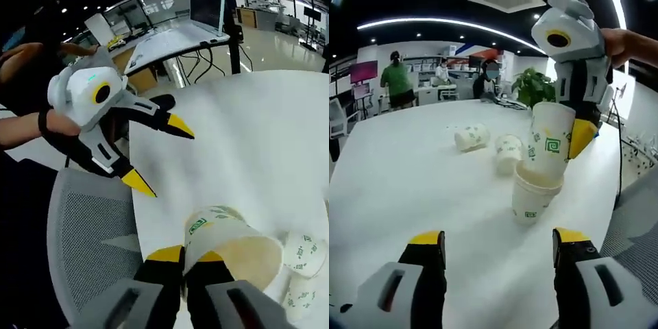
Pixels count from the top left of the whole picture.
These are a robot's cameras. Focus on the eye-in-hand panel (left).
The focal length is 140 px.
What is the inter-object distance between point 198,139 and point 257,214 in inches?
7.70

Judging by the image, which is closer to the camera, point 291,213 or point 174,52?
point 291,213

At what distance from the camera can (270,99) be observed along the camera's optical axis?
10.51 inches

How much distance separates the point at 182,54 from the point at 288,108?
294mm

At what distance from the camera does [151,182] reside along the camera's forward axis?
30.3 cm

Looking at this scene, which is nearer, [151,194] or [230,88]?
[151,194]

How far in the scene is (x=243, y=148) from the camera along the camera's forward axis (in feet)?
0.822

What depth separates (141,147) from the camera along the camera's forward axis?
1.170 feet

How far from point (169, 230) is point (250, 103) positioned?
13.65 inches

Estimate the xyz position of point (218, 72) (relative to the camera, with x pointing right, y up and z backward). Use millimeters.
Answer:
(608, 1135, -1375)

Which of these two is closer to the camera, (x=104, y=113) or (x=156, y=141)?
(x=104, y=113)

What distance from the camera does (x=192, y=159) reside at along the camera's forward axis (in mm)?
286

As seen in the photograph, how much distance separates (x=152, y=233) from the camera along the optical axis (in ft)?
0.841

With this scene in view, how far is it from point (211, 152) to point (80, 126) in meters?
0.237

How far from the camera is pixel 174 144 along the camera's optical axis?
319 mm

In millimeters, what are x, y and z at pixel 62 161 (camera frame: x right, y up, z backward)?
(-1469, 69, -1670)

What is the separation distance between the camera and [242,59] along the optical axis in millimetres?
1434

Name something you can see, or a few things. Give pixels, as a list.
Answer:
- held cup (233, 240)
- grey mesh chair (87, 240)
